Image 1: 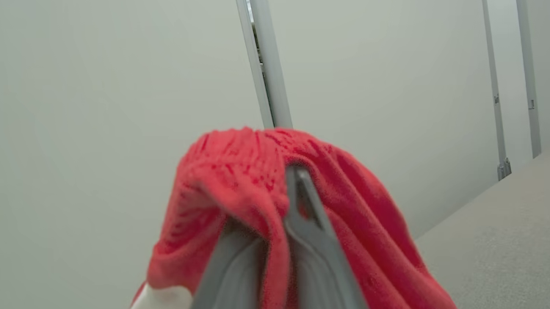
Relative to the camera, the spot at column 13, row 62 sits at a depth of 521 mm.
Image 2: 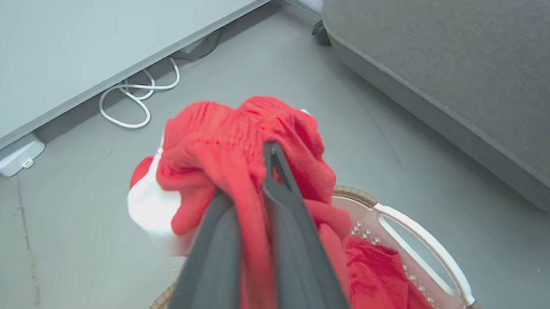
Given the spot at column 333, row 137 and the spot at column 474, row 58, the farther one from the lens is the spot at column 333, row 137.
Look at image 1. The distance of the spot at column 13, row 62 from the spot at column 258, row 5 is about 453 mm.
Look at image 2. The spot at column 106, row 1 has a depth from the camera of 445 mm.
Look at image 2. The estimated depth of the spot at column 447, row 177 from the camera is 489 mm.
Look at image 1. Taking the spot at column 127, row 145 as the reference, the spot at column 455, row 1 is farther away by 536 mm.
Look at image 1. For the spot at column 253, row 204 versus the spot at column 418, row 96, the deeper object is the spot at column 418, row 96.
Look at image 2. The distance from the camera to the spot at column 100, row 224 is 479 mm.
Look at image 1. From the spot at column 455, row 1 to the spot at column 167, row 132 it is 1044 mm.
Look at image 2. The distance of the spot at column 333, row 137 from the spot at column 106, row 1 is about 481 mm.
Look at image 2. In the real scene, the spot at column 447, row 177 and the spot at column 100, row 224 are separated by 606 mm, point to point.
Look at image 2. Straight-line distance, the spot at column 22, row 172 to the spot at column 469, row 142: 818 mm.
